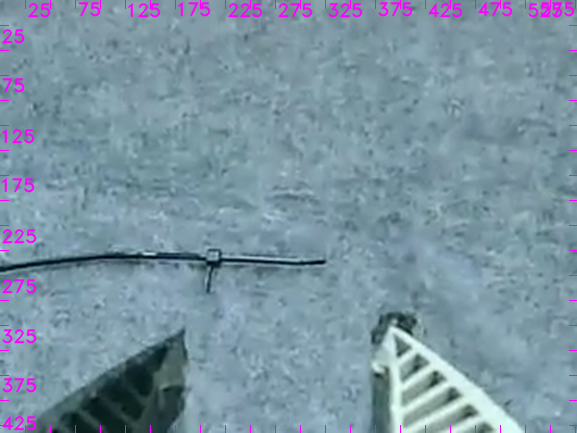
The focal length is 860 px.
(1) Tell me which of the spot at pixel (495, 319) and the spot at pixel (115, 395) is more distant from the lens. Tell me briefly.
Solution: Farther: the spot at pixel (495, 319)
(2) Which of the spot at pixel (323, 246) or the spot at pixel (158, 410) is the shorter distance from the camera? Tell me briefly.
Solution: the spot at pixel (158, 410)
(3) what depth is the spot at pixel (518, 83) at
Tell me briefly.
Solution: It's 0.269m away.
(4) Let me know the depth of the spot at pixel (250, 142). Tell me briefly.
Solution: 0.275m.
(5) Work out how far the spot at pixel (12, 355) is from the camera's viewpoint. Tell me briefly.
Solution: Somewhere near 0.270m.
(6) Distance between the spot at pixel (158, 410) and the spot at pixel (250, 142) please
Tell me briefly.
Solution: ~0.163m
